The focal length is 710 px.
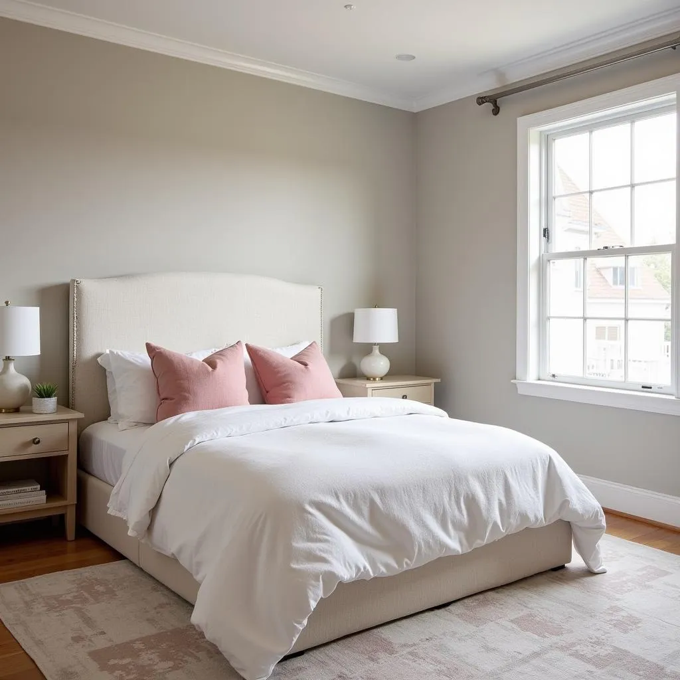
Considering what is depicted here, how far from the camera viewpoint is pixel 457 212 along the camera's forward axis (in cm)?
505

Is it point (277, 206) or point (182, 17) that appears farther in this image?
point (277, 206)

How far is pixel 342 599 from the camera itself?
2.42m

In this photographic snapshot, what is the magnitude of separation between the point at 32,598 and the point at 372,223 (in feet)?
11.0

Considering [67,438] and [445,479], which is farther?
[67,438]

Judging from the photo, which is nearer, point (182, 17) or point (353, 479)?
point (353, 479)

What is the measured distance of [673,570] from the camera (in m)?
3.15

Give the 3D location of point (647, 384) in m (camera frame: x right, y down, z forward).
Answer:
(1.73, 0.25, 4.01)

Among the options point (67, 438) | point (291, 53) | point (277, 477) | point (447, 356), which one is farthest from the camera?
point (447, 356)

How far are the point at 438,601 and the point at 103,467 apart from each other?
176 centimetres

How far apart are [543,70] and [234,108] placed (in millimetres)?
1941

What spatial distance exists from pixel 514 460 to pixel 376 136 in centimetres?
305

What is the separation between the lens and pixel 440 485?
263 cm

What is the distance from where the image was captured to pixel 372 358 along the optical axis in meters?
4.89

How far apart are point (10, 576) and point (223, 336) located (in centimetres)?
178

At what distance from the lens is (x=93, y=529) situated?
3.54 m

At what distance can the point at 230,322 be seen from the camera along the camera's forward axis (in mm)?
4352

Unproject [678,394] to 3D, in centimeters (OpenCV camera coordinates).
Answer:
(180, 29, 379)

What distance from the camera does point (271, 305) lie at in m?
4.55

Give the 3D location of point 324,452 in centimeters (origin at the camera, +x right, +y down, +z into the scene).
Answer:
(-6, 43, 271)

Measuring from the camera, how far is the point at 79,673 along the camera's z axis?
7.32 feet

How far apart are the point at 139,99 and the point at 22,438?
203 cm

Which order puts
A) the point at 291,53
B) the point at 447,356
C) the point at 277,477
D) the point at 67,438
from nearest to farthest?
1. the point at 277,477
2. the point at 67,438
3. the point at 291,53
4. the point at 447,356
